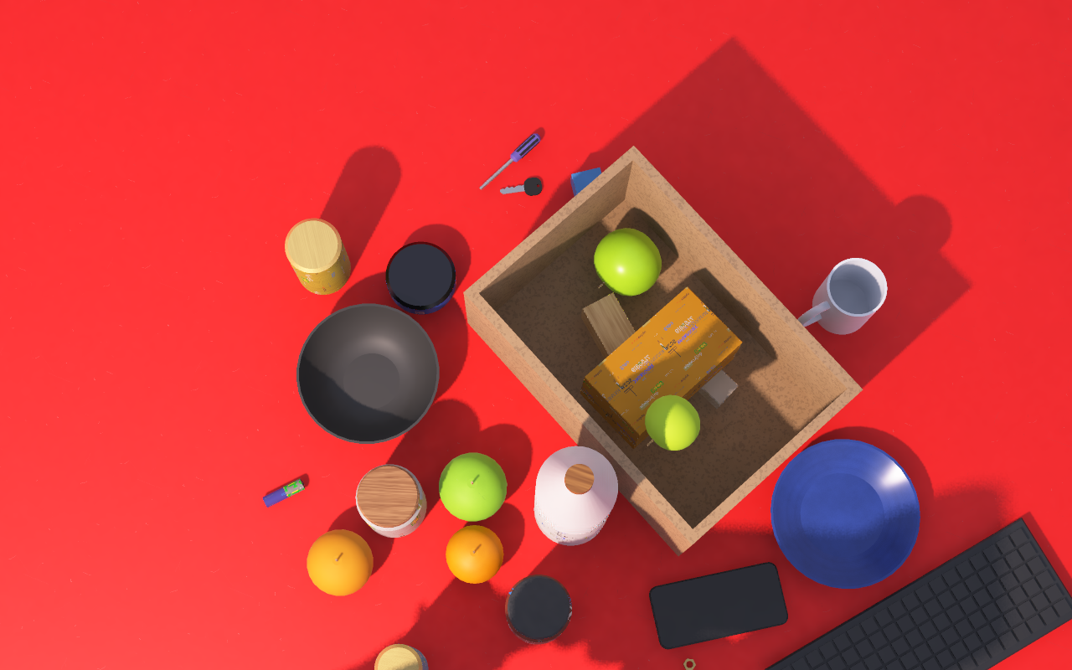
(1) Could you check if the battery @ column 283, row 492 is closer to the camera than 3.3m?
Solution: yes
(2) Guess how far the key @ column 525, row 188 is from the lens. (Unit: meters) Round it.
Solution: 2.2m
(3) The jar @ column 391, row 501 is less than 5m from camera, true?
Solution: yes
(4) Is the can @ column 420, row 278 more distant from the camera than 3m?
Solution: no
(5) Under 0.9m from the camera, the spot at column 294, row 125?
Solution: no
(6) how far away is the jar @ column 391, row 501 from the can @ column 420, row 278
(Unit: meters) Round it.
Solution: 0.3m
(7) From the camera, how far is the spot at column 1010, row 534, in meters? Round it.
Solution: 2.1m
